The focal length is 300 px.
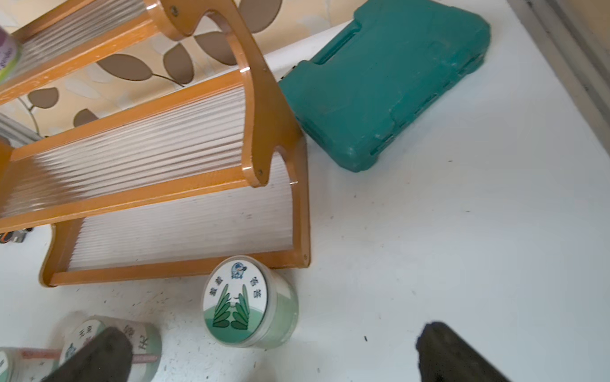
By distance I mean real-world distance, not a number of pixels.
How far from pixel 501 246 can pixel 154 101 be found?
1.432 feet

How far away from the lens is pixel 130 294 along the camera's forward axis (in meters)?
0.467

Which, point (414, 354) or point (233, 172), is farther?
point (414, 354)

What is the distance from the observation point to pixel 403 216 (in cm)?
38.4

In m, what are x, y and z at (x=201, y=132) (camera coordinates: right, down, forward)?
(-0.123, -0.065, 0.336)

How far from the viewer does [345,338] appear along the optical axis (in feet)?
1.145

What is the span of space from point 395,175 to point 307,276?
0.166m

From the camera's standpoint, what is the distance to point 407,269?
359 millimetres

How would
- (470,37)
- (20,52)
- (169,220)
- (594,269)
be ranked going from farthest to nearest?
(169,220), (470,37), (594,269), (20,52)

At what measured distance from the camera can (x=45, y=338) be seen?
19.21 inches

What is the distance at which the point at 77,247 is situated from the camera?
55.1 cm

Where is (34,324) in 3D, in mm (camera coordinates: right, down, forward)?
(-505, 232, 508)

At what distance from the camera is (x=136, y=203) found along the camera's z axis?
313 mm

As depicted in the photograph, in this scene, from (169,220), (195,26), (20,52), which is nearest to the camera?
(195,26)

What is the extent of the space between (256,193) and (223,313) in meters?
0.195

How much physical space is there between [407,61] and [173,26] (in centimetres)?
31.6

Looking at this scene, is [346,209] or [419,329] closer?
[419,329]

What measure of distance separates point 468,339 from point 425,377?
0.857 feet

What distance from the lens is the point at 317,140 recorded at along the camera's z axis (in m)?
0.416

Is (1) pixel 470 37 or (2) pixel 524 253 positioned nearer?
(2) pixel 524 253

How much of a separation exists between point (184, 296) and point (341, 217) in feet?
0.832

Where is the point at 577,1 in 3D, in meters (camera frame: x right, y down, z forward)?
(0.373, -0.248, 0.454)

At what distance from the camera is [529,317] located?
0.314 m
